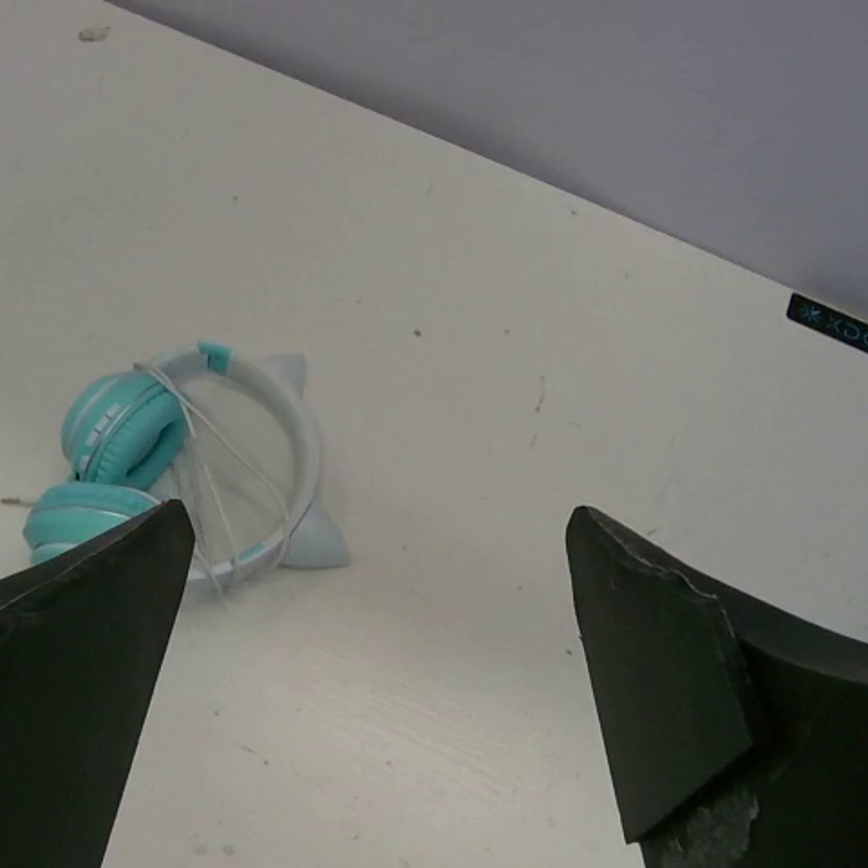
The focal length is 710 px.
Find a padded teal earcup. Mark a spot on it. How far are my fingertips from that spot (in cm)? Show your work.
Where the fingertips would meet: at (377, 523), depth ≈ 14.9 cm
Padded teal earcup: at (123, 429), depth ≈ 42.8 cm
Ahead = object depth - fingertip depth = 42.8 - 14.9 = 27.9 cm
Right of the fingertips ≈ -16.5 cm
Down from the fingertips ≈ -2.6 cm
Total distance = sqrt(ahead^2 + right^2 + down^2) = sqrt(27.9^2 + (-16.5)^2 + (-2.6)^2) = 32.5 cm
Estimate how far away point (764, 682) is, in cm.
7.1
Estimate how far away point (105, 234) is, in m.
0.585
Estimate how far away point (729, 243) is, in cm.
63.5
